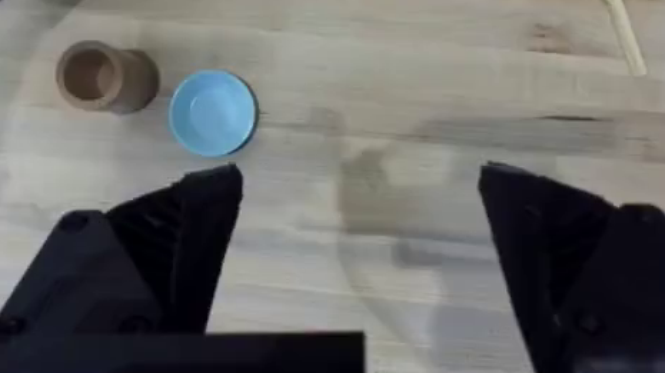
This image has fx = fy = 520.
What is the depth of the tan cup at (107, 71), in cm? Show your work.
Real size ~ 5.2 cm
Opposite edges: (103, 108), (111, 46)
Size in the image = sqrt((111 - 103)**2 + (108 - 46)**2) = 63 px
Distance = focal length * real size / size in the image = 520 * 5.2 / 63 = 42.9 cm
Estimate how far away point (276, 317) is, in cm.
48.1
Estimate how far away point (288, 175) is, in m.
0.48
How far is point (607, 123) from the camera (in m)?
0.47
